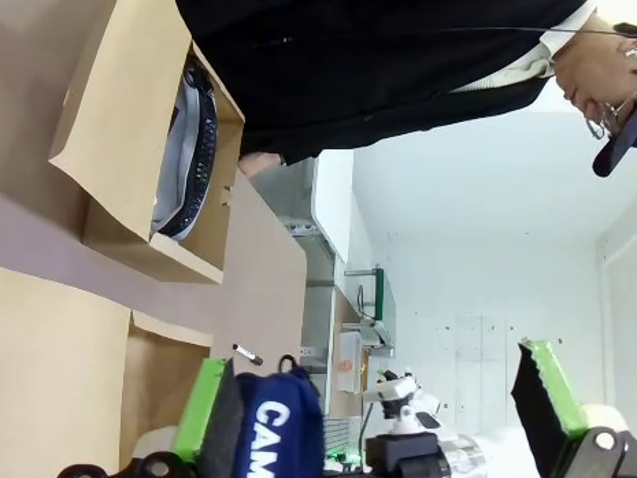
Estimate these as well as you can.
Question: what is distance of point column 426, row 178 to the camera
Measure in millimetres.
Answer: approximately 3402 millimetres

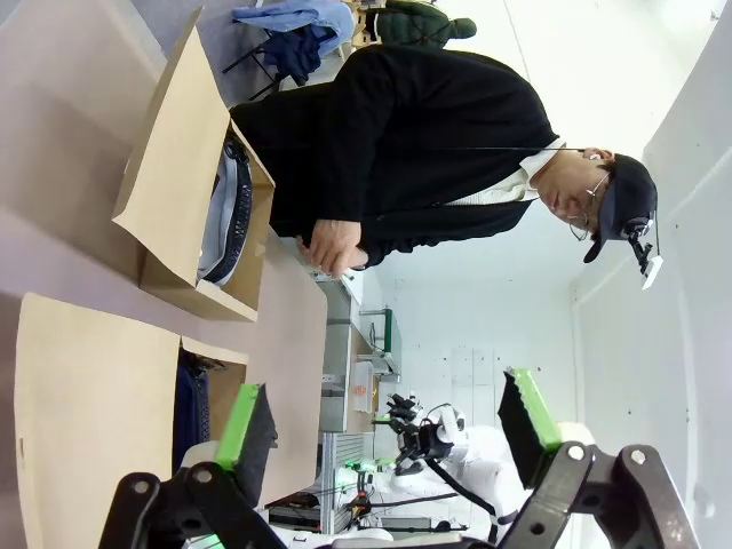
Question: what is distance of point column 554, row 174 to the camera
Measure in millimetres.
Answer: approximately 707 millimetres

